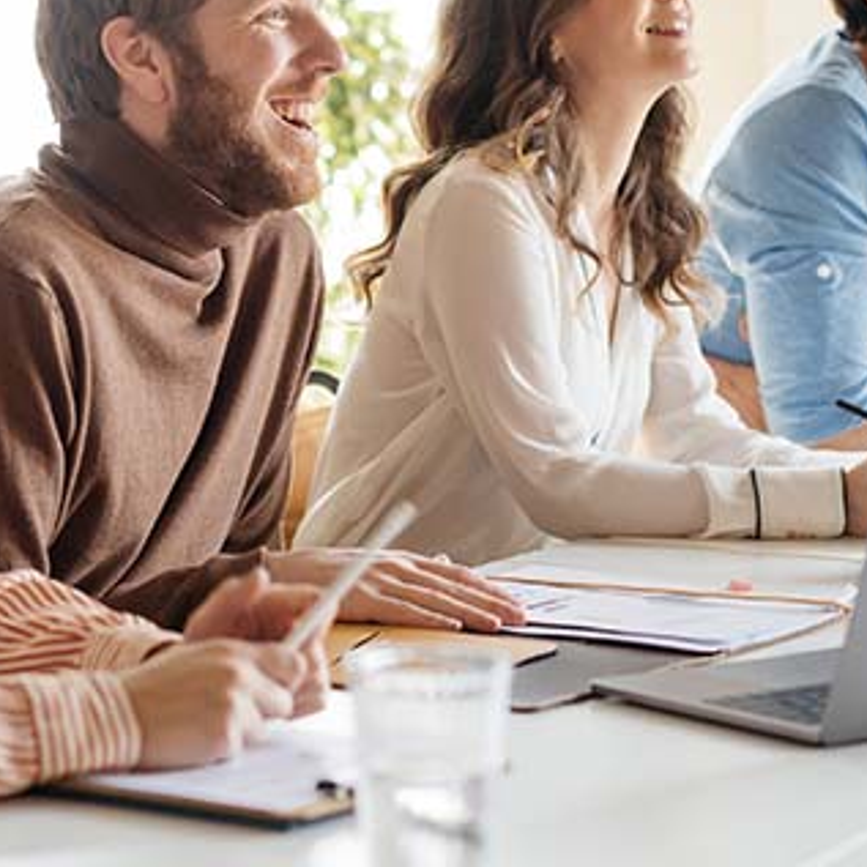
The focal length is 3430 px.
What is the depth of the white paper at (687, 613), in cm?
230.9
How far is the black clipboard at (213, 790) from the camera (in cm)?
180.1
